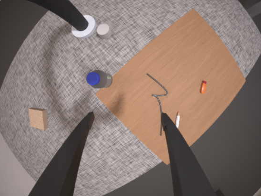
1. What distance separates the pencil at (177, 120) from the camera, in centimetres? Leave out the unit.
37.3
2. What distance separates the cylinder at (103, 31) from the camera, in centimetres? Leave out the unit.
32.6
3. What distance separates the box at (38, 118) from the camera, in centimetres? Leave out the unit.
37.8
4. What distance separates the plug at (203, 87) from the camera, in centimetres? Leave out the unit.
35.8
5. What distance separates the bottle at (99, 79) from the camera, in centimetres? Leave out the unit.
26.8
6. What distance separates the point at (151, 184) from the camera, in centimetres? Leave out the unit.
131.1
